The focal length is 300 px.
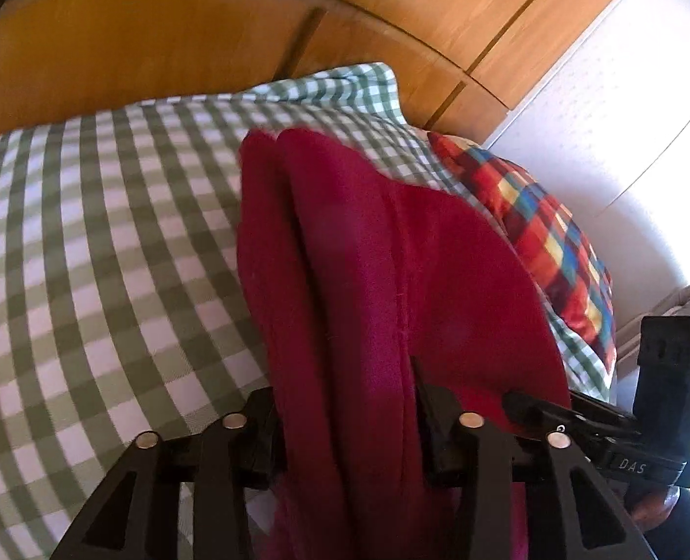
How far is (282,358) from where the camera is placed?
0.079 meters

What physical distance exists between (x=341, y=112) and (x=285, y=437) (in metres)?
0.391

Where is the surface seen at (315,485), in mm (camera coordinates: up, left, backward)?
(-53, 8, -65)

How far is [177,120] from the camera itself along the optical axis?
203 millimetres

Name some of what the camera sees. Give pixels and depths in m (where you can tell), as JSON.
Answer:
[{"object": "dark red garment", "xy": [353, 266], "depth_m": 0.079}, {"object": "multicoloured checked pillow", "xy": [548, 237], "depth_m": 0.366}, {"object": "green-and-white checked cloth", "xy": [83, 237]}, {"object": "white wall", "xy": [622, 110]}]

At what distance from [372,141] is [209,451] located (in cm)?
36.2

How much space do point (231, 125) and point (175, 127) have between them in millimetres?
52

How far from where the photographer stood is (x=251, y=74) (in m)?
0.285

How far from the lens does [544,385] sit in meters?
0.164

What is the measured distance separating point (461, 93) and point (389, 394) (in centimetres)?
75.1

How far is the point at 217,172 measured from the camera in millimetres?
194

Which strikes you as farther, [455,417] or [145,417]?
[145,417]

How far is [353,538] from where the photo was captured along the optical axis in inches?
2.32

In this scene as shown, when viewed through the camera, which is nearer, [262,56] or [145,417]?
[145,417]

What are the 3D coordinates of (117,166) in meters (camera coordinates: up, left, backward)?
(0.079, 0.155, -0.151)

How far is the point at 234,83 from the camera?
27.9 centimetres

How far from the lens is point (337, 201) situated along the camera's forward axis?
84mm

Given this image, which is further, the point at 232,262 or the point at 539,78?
the point at 539,78
